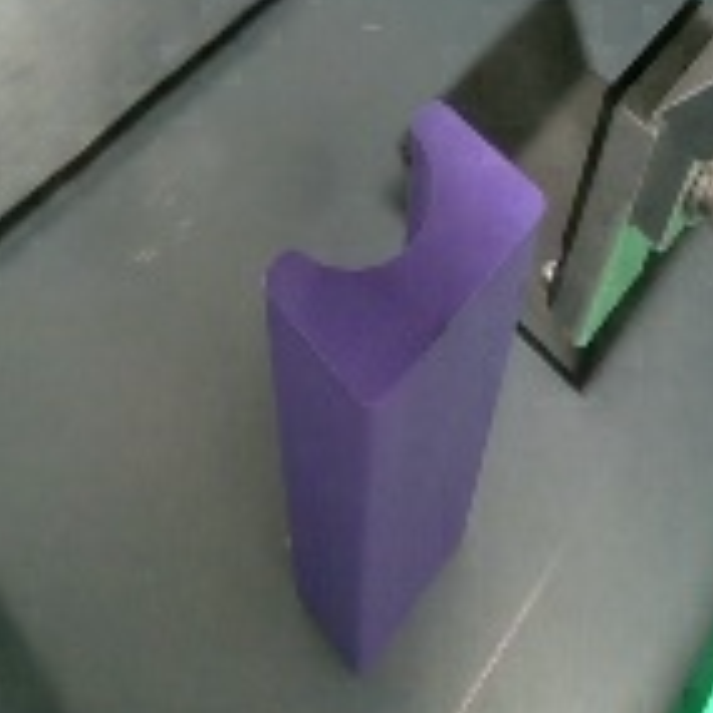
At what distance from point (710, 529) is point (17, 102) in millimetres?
323

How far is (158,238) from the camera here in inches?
14.09

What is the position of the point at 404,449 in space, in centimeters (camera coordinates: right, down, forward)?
(1.1, 1.6, 18.6)

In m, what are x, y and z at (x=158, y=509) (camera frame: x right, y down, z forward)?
(-0.077, 0.044, 0.308)

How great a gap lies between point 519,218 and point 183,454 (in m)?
0.183

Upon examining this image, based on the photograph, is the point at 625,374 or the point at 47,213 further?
the point at 47,213

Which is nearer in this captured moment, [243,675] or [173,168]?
[243,675]

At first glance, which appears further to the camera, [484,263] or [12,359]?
[12,359]

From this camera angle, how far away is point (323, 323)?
0.166m

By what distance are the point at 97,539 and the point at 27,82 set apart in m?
0.162

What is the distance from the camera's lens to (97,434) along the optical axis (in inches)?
12.57

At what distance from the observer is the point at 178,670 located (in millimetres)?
286

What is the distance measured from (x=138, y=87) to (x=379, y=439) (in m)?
0.260

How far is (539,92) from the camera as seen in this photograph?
0.375m

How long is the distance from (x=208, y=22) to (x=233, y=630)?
0.228m

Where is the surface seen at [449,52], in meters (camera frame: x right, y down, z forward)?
(0.049, -0.121, 0.407)

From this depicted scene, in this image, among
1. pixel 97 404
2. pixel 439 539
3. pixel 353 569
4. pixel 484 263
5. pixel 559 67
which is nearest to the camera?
pixel 484 263

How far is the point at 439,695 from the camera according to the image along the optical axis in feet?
0.933

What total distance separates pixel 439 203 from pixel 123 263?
213 mm

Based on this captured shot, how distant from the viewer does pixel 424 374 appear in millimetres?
169

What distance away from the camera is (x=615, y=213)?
0.371 ft

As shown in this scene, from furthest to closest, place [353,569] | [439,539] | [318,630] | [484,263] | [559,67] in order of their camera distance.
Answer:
1. [559,67]
2. [318,630]
3. [439,539]
4. [353,569]
5. [484,263]

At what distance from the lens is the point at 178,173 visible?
0.372 meters
